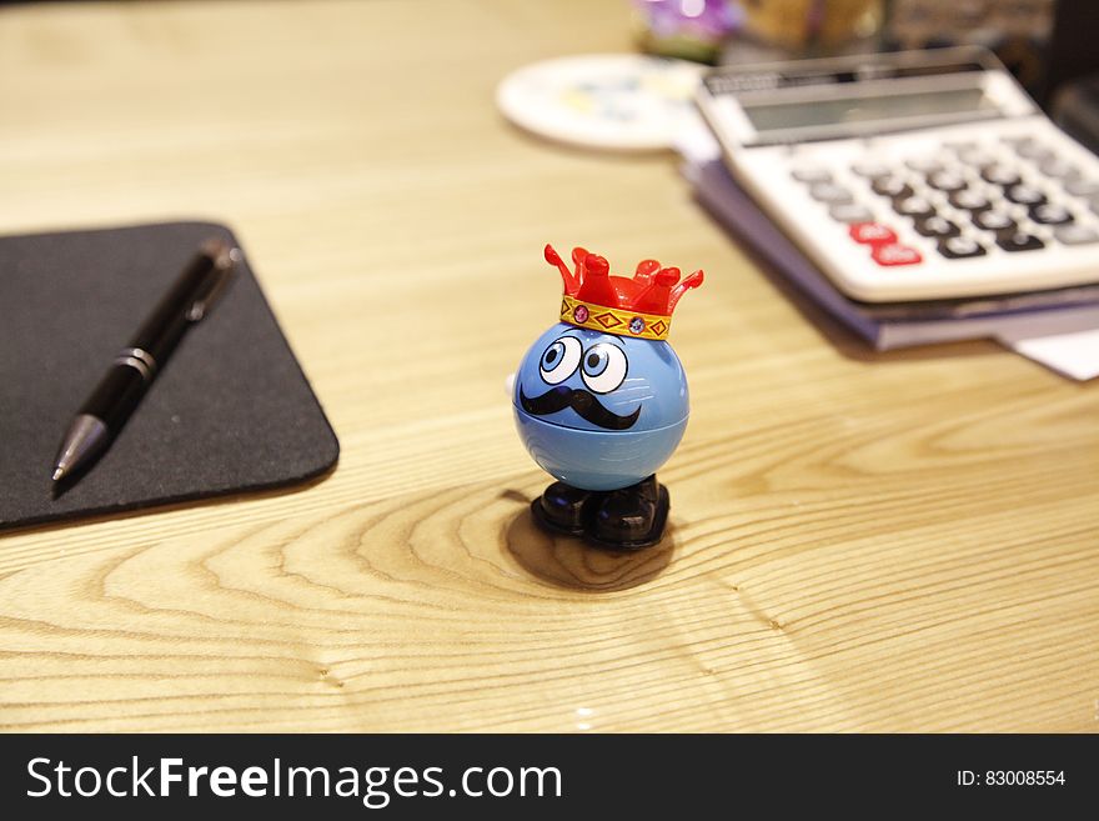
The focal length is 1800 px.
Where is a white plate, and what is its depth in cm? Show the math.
Location: (603, 99)
Edge pixels: (496, 99), (691, 101)
Span in the image = √((691 − 496)² + (101 − 99)²) = 195 px
Actual span ≈ 9.4 cm
Distance = focal length × actual span ÷ span in the image = 1800 × 9.4 ÷ 195 = 86.8 cm
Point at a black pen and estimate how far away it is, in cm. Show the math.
Location: (144, 358)
Edge pixels: (54, 485), (229, 245)
Span in the image = √((229 − 54)² + (485 − 245)²) = 297 px
Actual span ≈ 10.2 cm
Distance = focal length × actual span ÷ span in the image = 1800 × 10.2 ÷ 297 = 61.8 cm
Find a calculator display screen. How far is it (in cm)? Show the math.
Location: (867, 109)
Edge pixels: (747, 116), (989, 101)
Span in the image = √((989 − 747)² + (116 − 101)²) = 242 px
Actual span ≈ 10.2 cm
Distance = focal length × actual span ÷ span in the image = 1800 × 10.2 ÷ 242 = 75.9 cm
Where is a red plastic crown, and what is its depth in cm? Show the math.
Location: (620, 295)
Edge pixels: (565, 286), (677, 303)
Span in the image = √((677 − 565)² + (303 − 286)²) = 113 px
Actual span ≈ 3.3 cm
Distance = focal length × actual span ÷ span in the image = 1800 × 3.3 ÷ 113 = 52.6 cm
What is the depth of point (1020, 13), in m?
0.853
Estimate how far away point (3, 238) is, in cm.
71.8
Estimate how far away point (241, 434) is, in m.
0.597
